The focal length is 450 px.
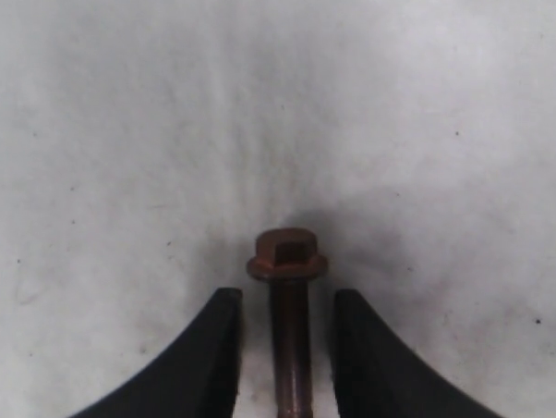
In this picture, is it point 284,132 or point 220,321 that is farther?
point 284,132

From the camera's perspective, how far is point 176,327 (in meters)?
0.13

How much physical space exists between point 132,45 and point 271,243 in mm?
67

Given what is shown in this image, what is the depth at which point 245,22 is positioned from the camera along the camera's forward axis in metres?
0.12

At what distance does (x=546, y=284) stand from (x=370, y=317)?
0.185 feet

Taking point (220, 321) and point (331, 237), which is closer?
point (220, 321)

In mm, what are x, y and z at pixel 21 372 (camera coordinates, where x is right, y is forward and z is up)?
(-76, 138, -48)

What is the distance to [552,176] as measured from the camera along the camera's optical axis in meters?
0.12

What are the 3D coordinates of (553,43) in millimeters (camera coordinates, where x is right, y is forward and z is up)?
(70, 115, 42)

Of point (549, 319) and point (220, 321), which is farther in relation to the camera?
point (549, 319)

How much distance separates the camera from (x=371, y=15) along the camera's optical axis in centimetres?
11.7

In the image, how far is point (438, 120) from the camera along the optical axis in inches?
4.69

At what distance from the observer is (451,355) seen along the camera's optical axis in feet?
0.42

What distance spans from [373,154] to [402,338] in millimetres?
51

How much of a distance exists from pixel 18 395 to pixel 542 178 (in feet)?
0.53

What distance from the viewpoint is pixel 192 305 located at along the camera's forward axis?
0.13 meters

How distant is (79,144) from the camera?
12.7cm

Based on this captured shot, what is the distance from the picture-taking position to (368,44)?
4.64 inches

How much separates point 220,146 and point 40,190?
53 millimetres

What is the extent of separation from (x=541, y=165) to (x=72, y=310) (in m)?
0.14

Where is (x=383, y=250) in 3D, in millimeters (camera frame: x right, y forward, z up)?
(29, 125, -11)
